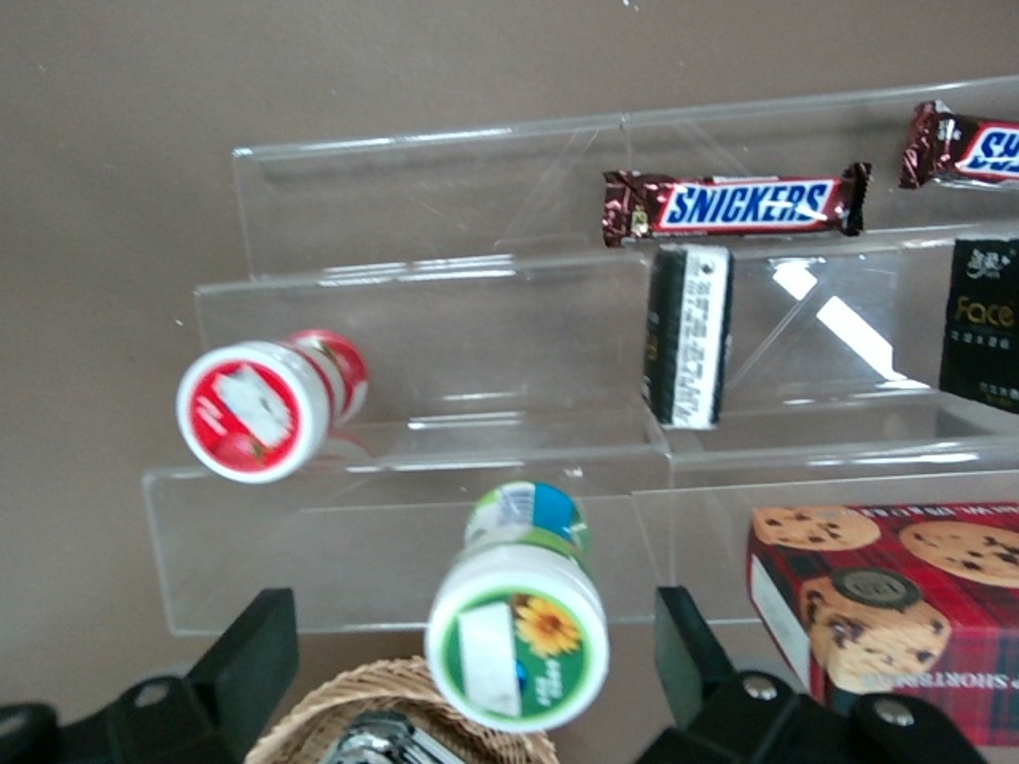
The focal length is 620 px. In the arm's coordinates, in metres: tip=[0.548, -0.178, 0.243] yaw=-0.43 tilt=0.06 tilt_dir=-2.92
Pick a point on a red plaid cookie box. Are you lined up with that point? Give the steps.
Red plaid cookie box: pixel (892, 597)
Where the gripper would land: (508, 465)
Offset right in the image ≈ 0.123 m
Offset up in the image ≈ -0.021 m
Image right, in the arm's axes = (cos(yaw), sin(yaw)) = (cos(-0.43), sin(-0.43)) = (0.909, -0.417)
Image up, in the arm's axes = (-sin(yaw), cos(yaw)) = (0.417, 0.909)
Move = offset right × image right + offset up × image up = 0.123 × (0.909, -0.417) + (-0.021) × (0.417, 0.909) = (0.103, -0.070) m
New position = tip + move = (0.548, -0.178) + (0.103, -0.070) = (0.651, -0.248) m
Length of the move = √(0.103² + (-0.070)²) = 0.125 m
Lined up (within 0.02 m)? 0.125 ≥ 0.02, so no
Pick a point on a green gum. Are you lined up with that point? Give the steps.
Green gum: pixel (518, 637)
Where the gripper would land: (508, 465)
Offset right in the image ≈ 0.009 m
Offset up in the image ≈ -0.026 m
Image right, in the arm's axes = (cos(yaw), sin(yaw)) = (cos(-0.43), sin(-0.43)) = (0.909, -0.417)
Image up, in the arm's axes = (-sin(yaw), cos(yaw)) = (0.417, 0.909)
Move = offset right × image right + offset up × image up = 0.009 × (0.909, -0.417) + (-0.026) × (0.417, 0.909) = (-0.003, -0.027) m
New position = tip + move = (0.548, -0.178) + (-0.003, -0.027) = (0.545, -0.205) m
Length of the move = √((-0.003)² + (-0.027)²) = 0.027 m
Lined up (within 0.02 m)? 0.027 ≥ 0.02, so no
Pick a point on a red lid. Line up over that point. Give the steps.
Red lid: pixel (255, 408)
Where the gripper would land: (508, 465)
Offset right in the image ≈ -0.096 m
Offset up in the image ≈ 0.031 m
Image right, in the arm's axes = (cos(yaw), sin(yaw)) = (cos(-0.43), sin(-0.43)) = (0.909, -0.417)
Image up, in the arm's axes = (-sin(yaw), cos(yaw)) = (0.417, 0.909)
Move = offset right × image right + offset up × image up = -0.096 × (0.909, -0.417) + 0.031 × (0.417, 0.909) = (-0.074, 0.068) m
New position = tip + move = (0.548, -0.178) + (-0.074, 0.068) = (0.474, -0.110) m
Length of the move = √((-0.074)² + 0.068²) = 0.100 m
Lined up already (within 0.02 m)? 0.100 ≥ 0.02, so no
